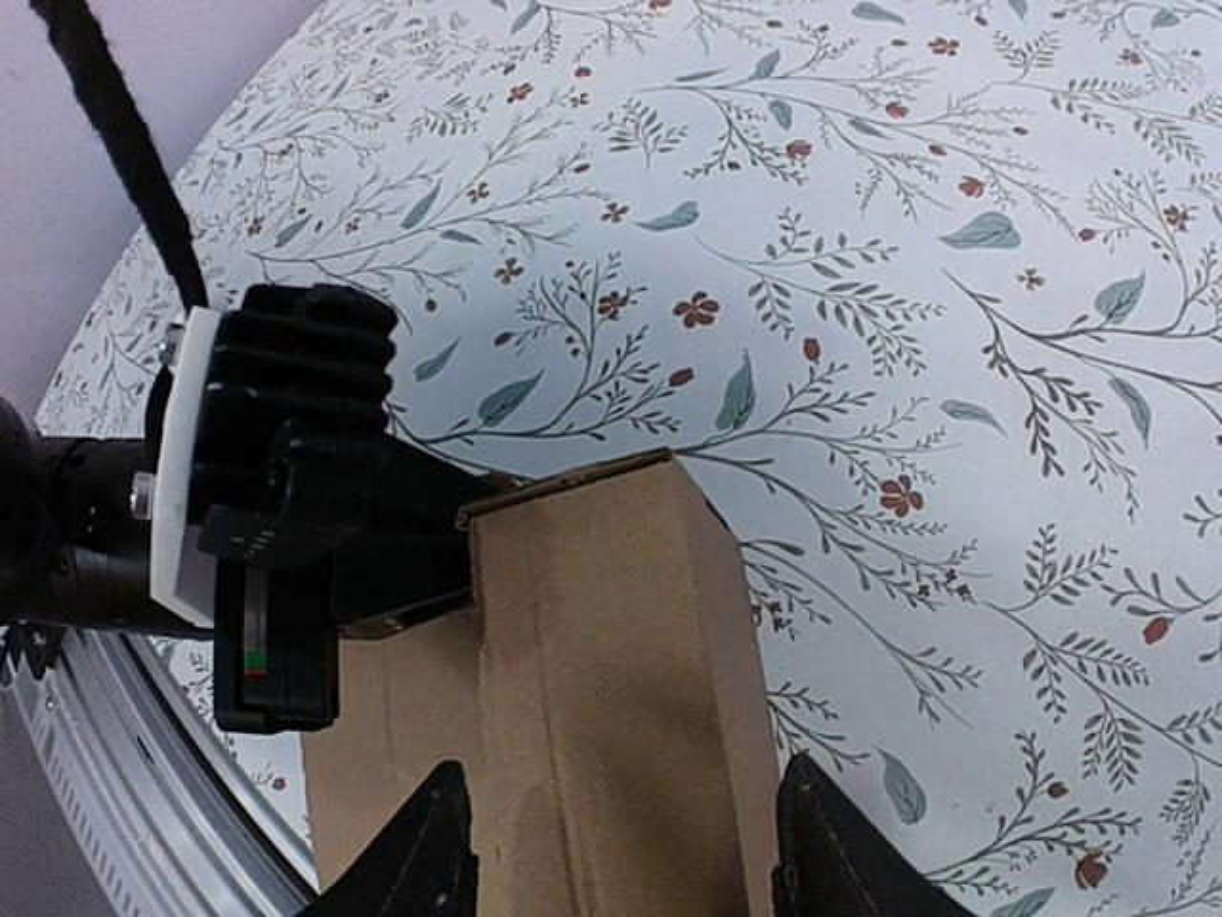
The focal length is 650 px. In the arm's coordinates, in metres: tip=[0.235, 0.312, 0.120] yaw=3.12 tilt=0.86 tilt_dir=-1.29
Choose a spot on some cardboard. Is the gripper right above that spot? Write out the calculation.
Cardboard: pixel (604, 721)
Spot straight below the gripper: (654, 776)
Error right in the image ≈ -0.009 m
Error up in the image ≈ 0.011 m
Image right, in the arm's axes = (cos(yaw), sin(yaw)) = (cos(3.12), sin(3.12)) = (-1.000, 0.022)
Image up, in the arm's axes = (-sin(yaw), cos(yaw)) = (-0.022, -1.000)
Move = error right × image right + error up × image up = -0.009 × (-1.000, 0.022) + 0.011 × (-0.022, -1.000) = (0.009, -0.011) m
Goal = tip + move = (0.235, 0.312) + (0.009, -0.011) = (0.244, 0.301) m
Length of the move = √(0.009² + (-0.011)²) = 0.014 m
Lined up (within 0.02 m)? 0.014 < 0.02, so yes
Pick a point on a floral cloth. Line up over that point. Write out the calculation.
Floral cloth: pixel (871, 256)
Spot straight below the gripper: (654, 776)
Error right in the image ≈ 0.069 m
Error up in the image ≈ 0.170 m
Image right, in the arm's axes = (cos(yaw), sin(yaw)) = (cos(3.12), sin(3.12)) = (-1.000, 0.022)
Image up, in the arm's axes = (-sin(yaw), cos(yaw)) = (-0.022, -1.000)
Move = error right × image right + error up × image up = 0.069 × (-1.000, 0.022) + 0.170 × (-0.022, -1.000) = (-0.073, -0.168) m
Goal = tip + move = (0.235, 0.312) + (-0.073, -0.168) = (0.162, 0.144) m
Length of the move = √((-0.073)² + (-0.168)²) = 0.183 m
Lined up before moving (within 0.02 m)? 0.183 ≥ 0.02, so no
